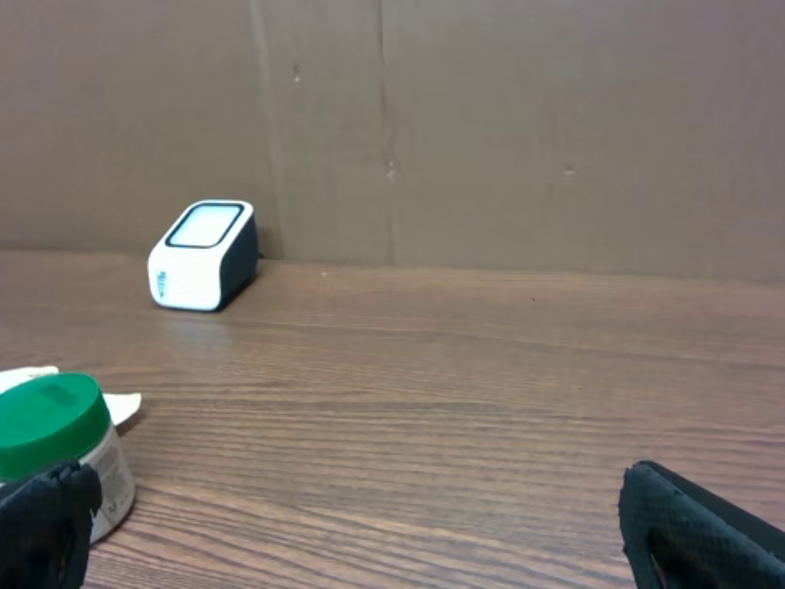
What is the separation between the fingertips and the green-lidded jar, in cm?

25.5 cm.

